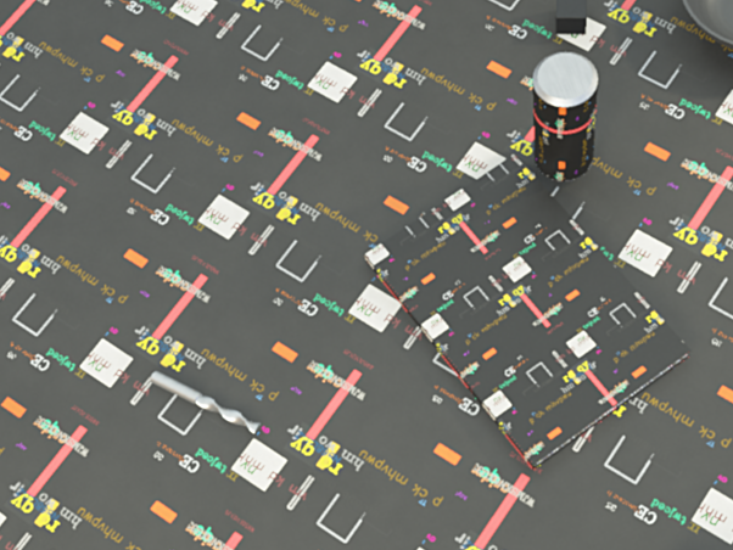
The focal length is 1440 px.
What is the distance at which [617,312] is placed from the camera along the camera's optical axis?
1.209m

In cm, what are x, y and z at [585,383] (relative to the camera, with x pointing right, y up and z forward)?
(18.1, -9.0, 118.5)

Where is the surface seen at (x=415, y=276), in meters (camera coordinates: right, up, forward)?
(0.043, -0.002, 1.245)

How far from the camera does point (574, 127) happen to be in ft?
3.923

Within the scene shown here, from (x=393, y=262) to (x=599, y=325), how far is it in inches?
7.36

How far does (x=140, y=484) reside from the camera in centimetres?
120.6

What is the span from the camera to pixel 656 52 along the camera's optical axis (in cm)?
133.0

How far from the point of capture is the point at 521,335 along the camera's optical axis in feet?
3.971

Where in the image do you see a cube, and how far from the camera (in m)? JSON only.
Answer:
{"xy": [571, 13], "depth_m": 1.325}

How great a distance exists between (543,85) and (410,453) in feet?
1.057

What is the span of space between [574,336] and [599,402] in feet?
0.203

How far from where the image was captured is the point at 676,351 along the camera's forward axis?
1188mm

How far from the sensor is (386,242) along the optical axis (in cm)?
126.3

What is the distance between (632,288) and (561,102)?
174 millimetres

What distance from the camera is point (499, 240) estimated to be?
125.1 cm

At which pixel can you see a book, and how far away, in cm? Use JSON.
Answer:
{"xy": [526, 309], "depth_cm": 122.0}

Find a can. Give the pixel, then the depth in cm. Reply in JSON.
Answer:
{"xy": [564, 116], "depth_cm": 117.9}
